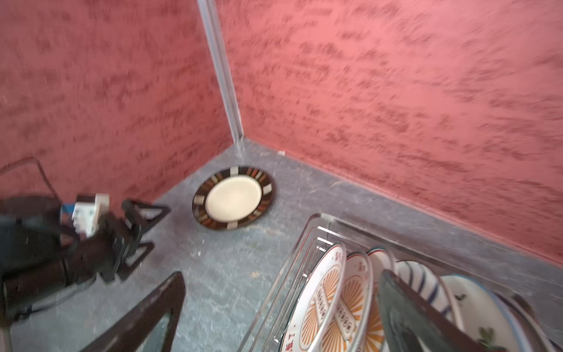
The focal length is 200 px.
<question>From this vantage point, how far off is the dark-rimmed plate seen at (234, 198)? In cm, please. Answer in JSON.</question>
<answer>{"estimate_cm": 56.4}</answer>
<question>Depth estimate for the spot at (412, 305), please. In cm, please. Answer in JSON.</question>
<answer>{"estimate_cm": 7.1}</answer>
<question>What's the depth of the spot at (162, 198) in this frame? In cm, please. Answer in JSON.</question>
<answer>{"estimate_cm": 60.5}</answer>
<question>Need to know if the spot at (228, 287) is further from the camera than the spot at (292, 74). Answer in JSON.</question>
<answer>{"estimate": false}</answer>
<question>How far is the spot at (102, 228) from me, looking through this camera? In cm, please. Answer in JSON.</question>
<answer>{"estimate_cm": 31.7}</answer>
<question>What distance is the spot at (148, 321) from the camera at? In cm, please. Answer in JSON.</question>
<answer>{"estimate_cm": 7.0}</answer>
